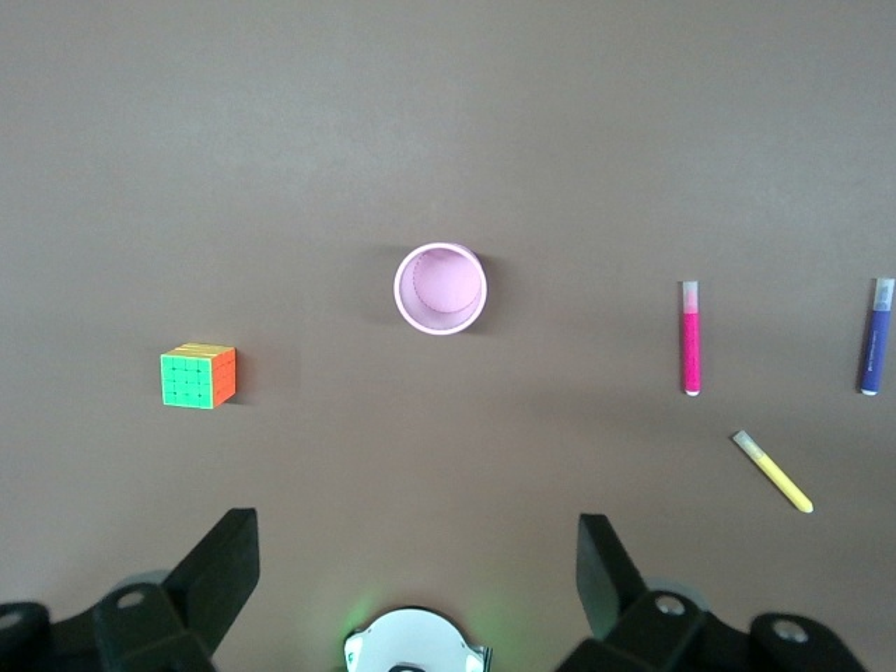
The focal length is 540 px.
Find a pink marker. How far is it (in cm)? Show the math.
Location: (689, 287)
Opposite edges: (689, 281), (692, 395)
Apparent span = sqrt((692 - 689)**2 + (395 - 281)**2) = 114 px
True span ~ 13.0 cm
Distance from the camera = focal length * true span / apparent span = 540 * 13.0 / 114 = 61.6 cm
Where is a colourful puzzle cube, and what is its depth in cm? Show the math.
Location: (198, 370)
Opposite edges: (198, 343), (198, 408)
Apparent span = 408 - 343 = 65 px
True span ~ 7.8 cm
Distance from the camera = focal length * true span / apparent span = 540 * 7.8 / 65 = 64.8 cm
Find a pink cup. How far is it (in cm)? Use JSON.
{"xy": [440, 279], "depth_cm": 61.6}
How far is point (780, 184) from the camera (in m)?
0.57
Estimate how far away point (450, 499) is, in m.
0.68
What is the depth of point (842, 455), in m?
0.63
